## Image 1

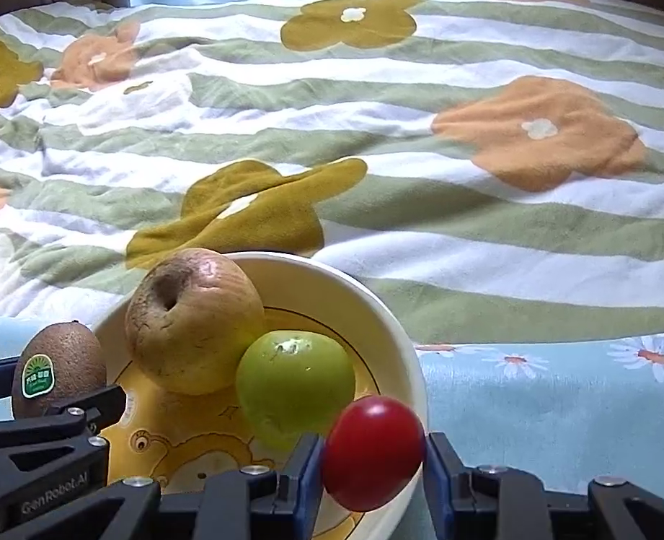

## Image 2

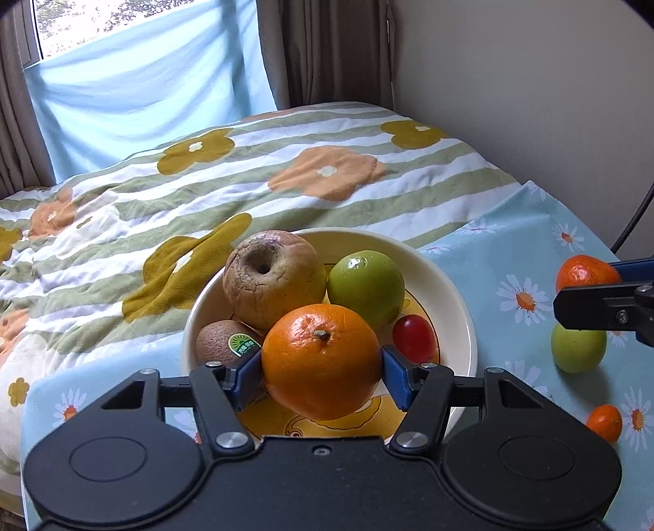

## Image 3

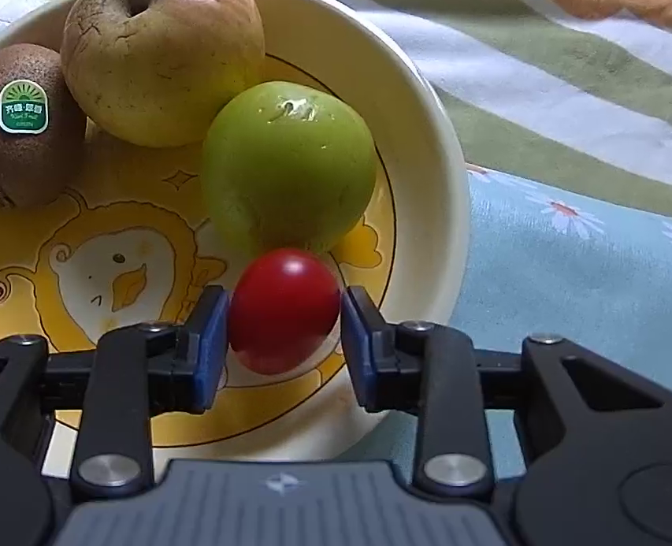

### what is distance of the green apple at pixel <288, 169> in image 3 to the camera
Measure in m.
0.162 meters.

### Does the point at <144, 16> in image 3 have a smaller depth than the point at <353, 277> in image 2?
Yep.

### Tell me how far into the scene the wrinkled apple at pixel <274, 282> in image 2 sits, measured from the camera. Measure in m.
0.185 meters.

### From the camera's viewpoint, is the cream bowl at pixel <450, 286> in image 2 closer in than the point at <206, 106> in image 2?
Yep.

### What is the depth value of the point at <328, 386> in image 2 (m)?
0.119 meters.

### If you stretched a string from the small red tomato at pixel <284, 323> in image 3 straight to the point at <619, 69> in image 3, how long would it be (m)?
0.487 meters.

